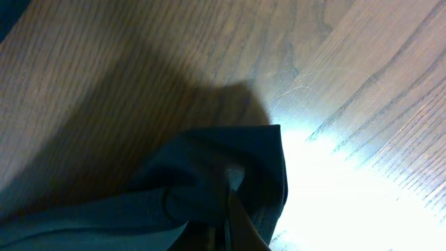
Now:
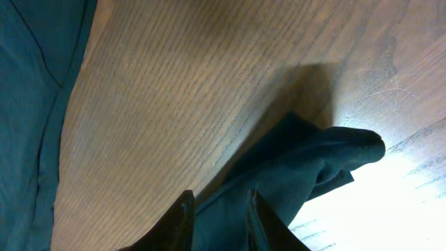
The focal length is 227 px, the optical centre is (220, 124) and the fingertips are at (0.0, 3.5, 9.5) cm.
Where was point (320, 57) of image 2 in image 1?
[234, 65]
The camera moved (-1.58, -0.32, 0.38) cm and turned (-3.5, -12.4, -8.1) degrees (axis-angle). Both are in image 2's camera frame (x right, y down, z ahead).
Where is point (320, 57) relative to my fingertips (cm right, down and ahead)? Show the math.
Match in image 1: (234, 65)
Lens distortion: small
With the camera's turn undone = (234, 65) rotated by (3.5, 12.4, 8.1) degrees = (295, 53)
Shift in x = 295 - 320 = -25 px
Pixels from centre = 295 - 220 = 75 px
Depth = (focal length * move right - pixels from centre * move ahead) / shift = (227 * (-1.58) - 75 * 0.38) / (-25) = (-358.66 - 28.5) / (-25) = -387.16 / (-25) = 15.5 cm
Right of the camera = (x - centre x) * depth / focal length = (320 - 220) * 15.5 / 227 = 6.8 cm
Down from the camera = (y - centre y) * depth / focal length = (57 - 124) * 15.5 / 227 = -4.6 cm
Offset = (right, down, depth) - fingertips = (6.8, -4.6, 15.5) - (0.0, 3.5, 9.5) = (6.8, -8.1, 6.0) cm
Would closing now pinch that exact spot? no
